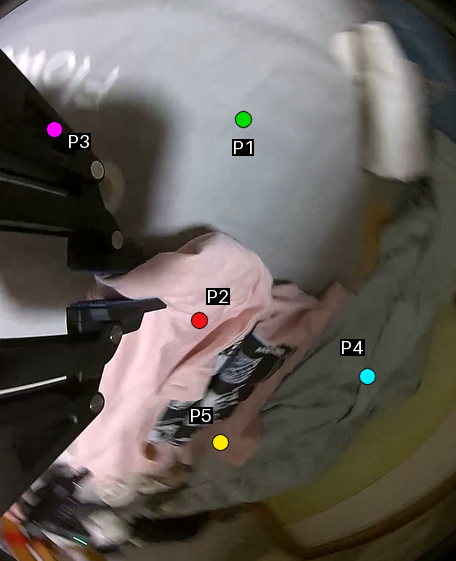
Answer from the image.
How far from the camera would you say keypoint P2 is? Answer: Around 15.2 centimetres.
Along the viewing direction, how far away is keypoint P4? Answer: Estimated at 40.1 centimetres.
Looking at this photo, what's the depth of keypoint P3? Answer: The camera is 4.1 centimetres from keypoint P3.
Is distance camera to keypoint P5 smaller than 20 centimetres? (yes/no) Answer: no
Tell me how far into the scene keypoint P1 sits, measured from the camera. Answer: That's 11.1 centimetres.
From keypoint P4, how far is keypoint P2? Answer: That's roughly 45.6 centimetres.
